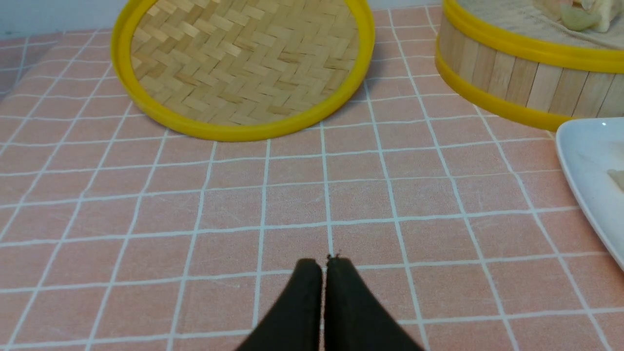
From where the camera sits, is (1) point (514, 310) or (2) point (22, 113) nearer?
(1) point (514, 310)

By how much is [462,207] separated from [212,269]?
0.181m

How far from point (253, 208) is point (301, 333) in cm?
24.5

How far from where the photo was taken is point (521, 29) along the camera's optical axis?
43.6cm

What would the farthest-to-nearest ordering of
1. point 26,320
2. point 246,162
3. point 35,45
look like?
point 35,45, point 246,162, point 26,320

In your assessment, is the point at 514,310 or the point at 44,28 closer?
the point at 514,310

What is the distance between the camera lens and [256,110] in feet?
1.296

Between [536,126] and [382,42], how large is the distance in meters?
0.207

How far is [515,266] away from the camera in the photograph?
28.2 centimetres

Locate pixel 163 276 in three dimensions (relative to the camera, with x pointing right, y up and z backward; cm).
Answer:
(-9.4, -6.0, -27.6)

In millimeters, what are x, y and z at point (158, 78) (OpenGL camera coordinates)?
(-144, 95, -408)

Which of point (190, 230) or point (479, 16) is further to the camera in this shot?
point (479, 16)

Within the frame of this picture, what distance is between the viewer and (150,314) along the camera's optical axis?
256 mm

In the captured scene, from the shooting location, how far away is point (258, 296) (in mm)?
265

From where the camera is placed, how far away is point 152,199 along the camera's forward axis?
327mm

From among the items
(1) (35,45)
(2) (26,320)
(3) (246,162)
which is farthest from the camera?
(1) (35,45)

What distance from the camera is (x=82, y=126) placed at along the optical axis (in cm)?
39.7

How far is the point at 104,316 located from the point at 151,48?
0.268 m

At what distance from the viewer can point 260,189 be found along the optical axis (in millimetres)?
335

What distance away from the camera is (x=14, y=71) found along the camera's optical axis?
476mm

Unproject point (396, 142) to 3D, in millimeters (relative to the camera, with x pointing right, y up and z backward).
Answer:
(71, 33, -378)

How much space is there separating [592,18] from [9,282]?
1.762ft

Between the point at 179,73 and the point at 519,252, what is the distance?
325 mm
